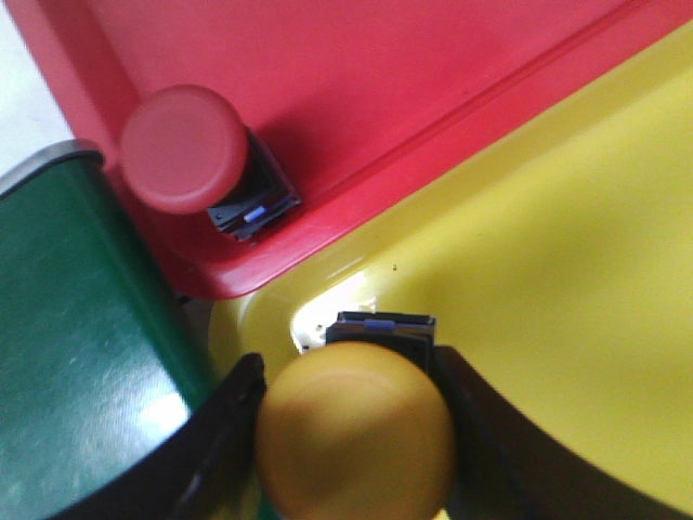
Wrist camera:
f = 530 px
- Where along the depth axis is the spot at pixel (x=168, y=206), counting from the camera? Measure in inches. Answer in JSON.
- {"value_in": 6.2}
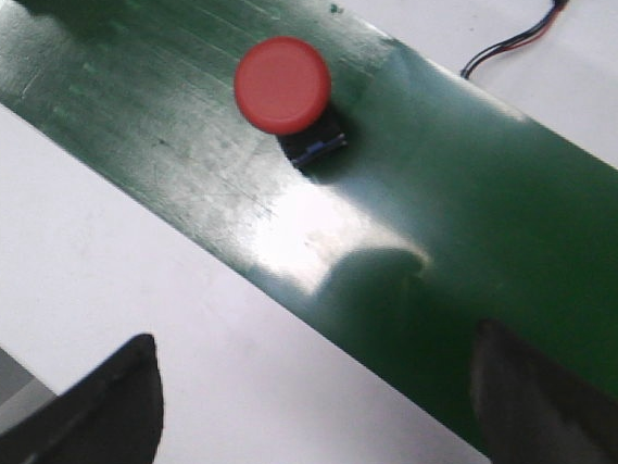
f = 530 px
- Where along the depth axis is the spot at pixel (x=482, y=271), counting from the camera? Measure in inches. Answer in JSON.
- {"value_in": 10.2}
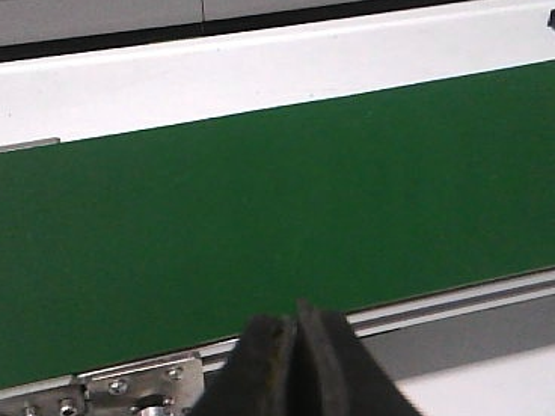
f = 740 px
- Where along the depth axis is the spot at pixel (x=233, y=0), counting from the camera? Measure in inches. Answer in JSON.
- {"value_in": 23.5}
